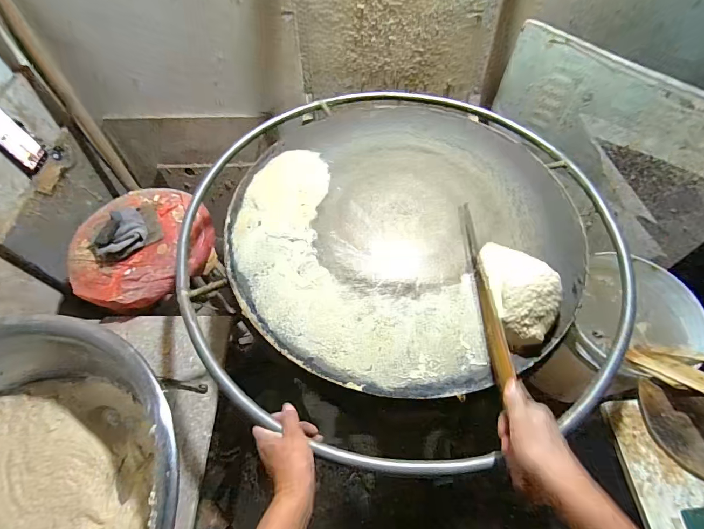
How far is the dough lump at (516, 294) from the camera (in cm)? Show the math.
Opposite edges: (491, 241), (527, 345)
Physical size ~ 16.8 cm
Apparent size = sqrt((527 - 491)**2 + (345 - 241)**2) = 110 px
Focal length ~ 360 px
Depth = focal length * physical size / apparent size = 360 * 16.8 / 110 = 55.0 cm
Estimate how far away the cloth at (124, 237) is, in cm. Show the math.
Opposite edges: (95, 238), (148, 238)
Physical size ~ 11.8 cm
Apparent size = 148 - 95 = 53 px
Depth = focal length * physical size / apparent size = 360 * 11.8 / 53 = 80.2 cm
